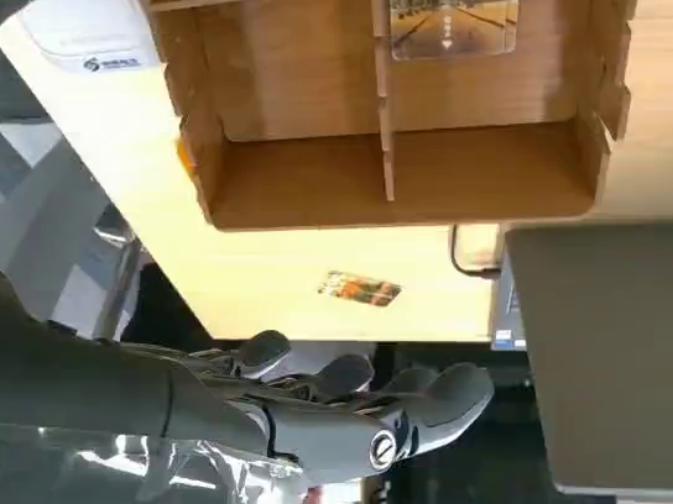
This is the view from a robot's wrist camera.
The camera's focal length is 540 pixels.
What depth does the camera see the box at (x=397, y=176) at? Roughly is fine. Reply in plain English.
It's about 29 centimetres away.
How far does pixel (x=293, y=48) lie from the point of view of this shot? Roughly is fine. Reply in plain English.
That's 28 centimetres.
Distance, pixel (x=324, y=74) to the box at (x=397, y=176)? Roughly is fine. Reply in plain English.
Just about 7 centimetres.
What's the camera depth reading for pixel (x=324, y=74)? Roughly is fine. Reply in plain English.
Looks like 29 centimetres.
